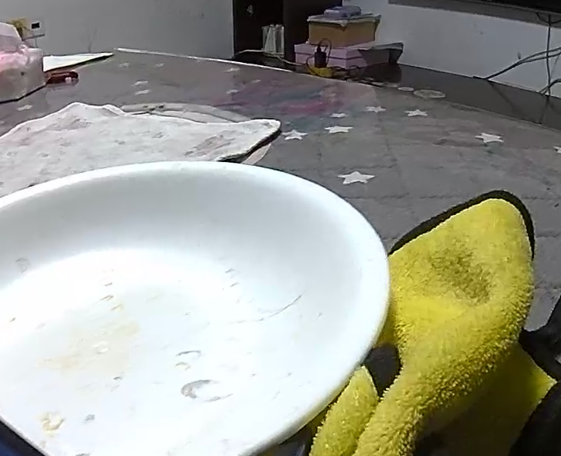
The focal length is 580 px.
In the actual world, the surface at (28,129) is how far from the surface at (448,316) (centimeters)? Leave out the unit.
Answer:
53.5
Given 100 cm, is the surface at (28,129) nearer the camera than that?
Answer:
Yes.
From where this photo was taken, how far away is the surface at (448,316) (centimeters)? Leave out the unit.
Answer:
15.8
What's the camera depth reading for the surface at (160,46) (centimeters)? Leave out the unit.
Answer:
256.5
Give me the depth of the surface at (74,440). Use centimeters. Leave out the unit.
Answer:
17.9
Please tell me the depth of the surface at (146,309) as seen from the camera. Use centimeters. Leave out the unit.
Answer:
25.0
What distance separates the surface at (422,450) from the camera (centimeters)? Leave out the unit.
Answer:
11.3
